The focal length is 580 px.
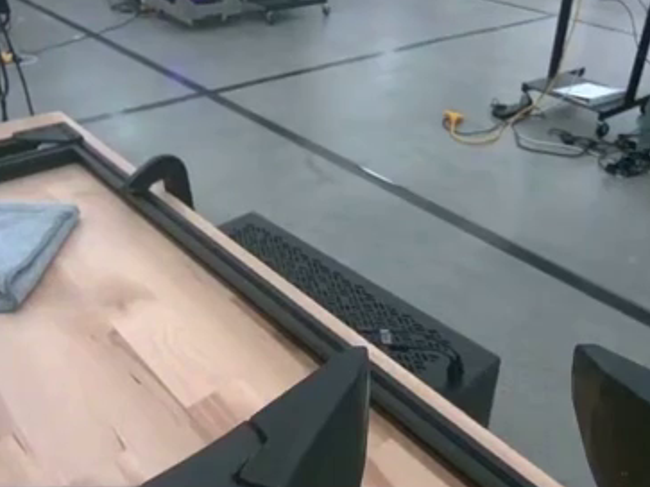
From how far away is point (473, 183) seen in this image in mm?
2544

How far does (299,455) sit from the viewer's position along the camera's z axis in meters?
0.07

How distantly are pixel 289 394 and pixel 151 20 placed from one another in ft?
16.68

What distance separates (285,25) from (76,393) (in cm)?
453.5

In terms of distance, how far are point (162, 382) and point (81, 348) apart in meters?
0.08

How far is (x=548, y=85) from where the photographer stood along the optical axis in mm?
3184

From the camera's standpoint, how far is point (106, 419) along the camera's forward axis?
1.384 feet

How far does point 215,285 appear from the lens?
54.3 centimetres

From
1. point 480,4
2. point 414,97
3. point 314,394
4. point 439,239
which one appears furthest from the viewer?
point 480,4

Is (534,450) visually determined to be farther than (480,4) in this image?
No

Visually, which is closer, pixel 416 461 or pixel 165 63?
pixel 416 461

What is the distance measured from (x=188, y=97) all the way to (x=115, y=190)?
2.84 m

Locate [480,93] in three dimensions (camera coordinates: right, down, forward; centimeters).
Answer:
(94.9, -90.7, 345.9)

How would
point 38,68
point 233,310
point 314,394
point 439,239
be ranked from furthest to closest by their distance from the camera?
point 38,68, point 439,239, point 233,310, point 314,394

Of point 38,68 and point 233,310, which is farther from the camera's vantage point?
point 38,68

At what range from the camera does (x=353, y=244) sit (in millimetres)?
2155

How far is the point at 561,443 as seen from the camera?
1.38m

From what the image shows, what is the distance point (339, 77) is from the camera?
3.67 metres

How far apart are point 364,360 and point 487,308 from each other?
180.7 centimetres

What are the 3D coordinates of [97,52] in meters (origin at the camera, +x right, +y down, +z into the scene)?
(-1.441, -1.226, 4.056)

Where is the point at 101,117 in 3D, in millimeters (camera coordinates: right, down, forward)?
(-1109, -633, 3157)

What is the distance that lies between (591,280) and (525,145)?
113.4 cm

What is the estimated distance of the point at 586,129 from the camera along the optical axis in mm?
3035
